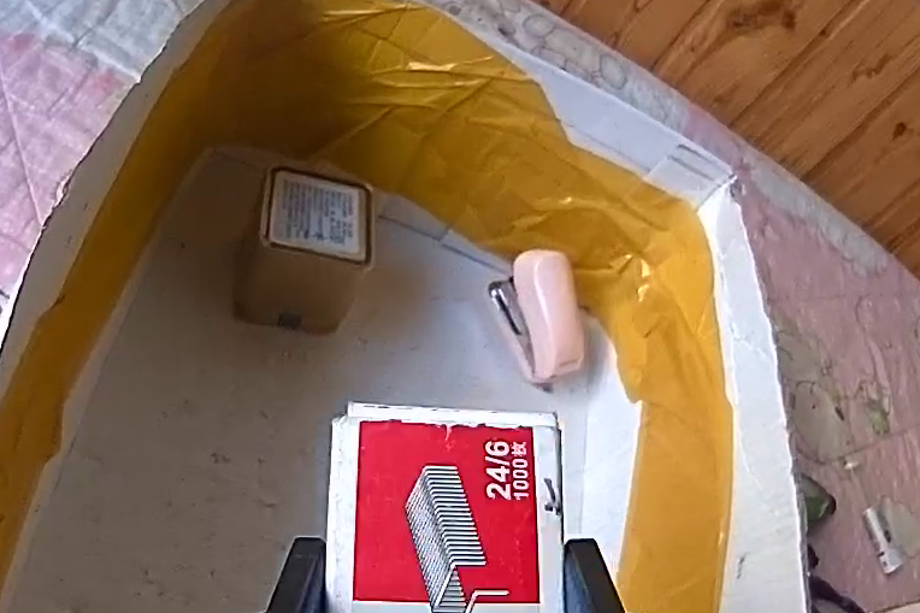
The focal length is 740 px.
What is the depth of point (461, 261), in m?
0.37
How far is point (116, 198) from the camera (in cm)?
22.4
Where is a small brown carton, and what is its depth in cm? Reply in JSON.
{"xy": [305, 249], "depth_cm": 27.8}
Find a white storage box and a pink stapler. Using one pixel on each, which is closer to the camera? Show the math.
White storage box: pixel (752, 413), depth ≈ 25.5 cm
Pink stapler: pixel (547, 312), depth ≈ 34.6 cm
Comparison: 25.5 < 34.6
Closer to the camera: white storage box
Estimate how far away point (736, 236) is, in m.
0.30
